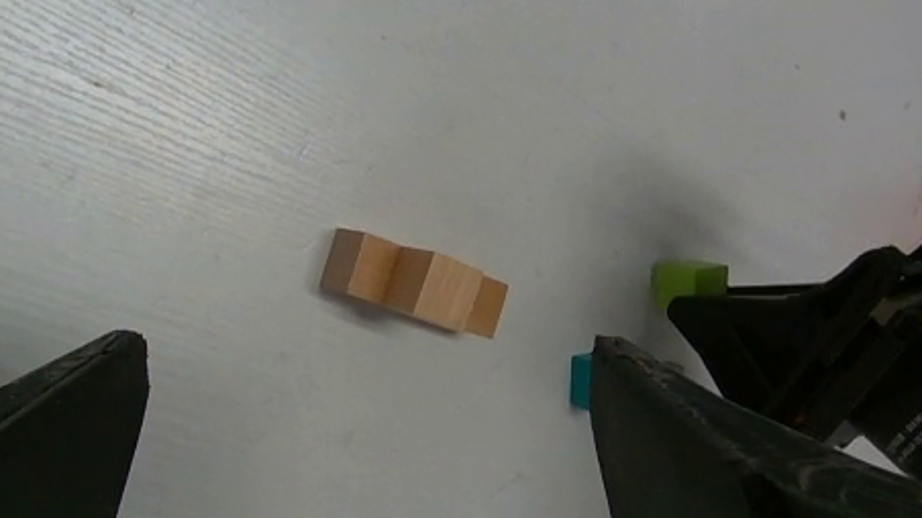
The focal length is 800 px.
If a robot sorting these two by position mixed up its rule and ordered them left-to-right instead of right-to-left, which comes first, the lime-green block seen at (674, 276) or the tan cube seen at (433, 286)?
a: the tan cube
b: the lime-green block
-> a
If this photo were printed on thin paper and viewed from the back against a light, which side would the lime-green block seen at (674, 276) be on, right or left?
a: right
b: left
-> b
